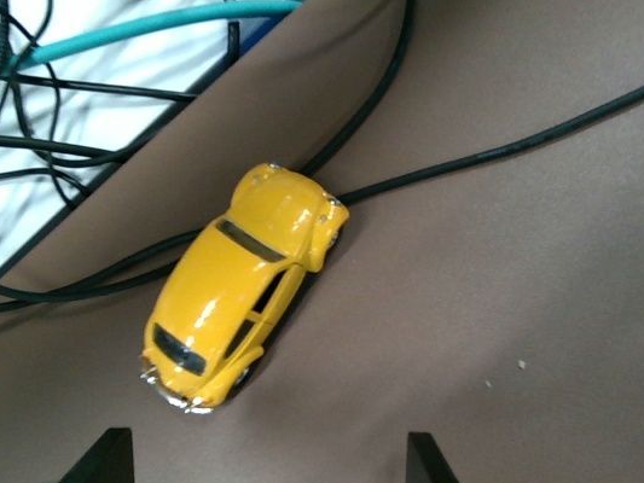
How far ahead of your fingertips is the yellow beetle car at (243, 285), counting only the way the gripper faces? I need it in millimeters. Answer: 16 millimeters.
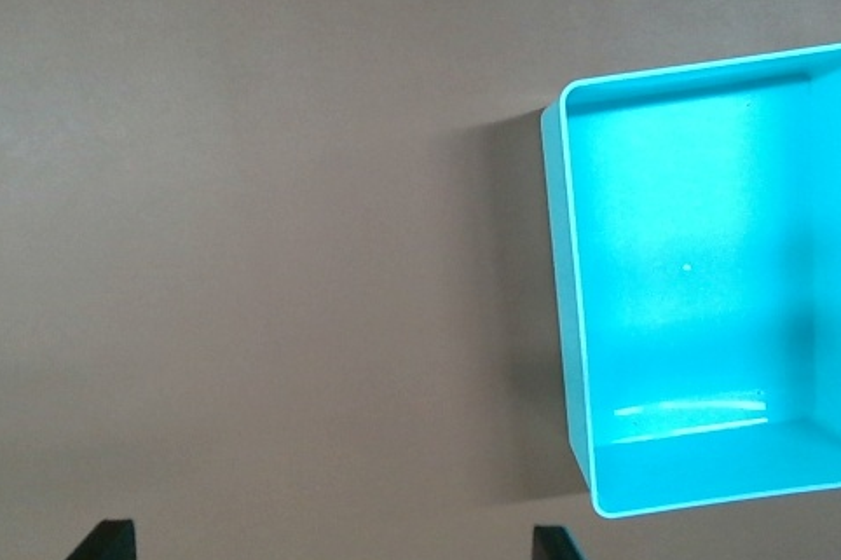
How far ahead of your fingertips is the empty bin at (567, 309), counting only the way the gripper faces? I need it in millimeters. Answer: 373 millimeters.
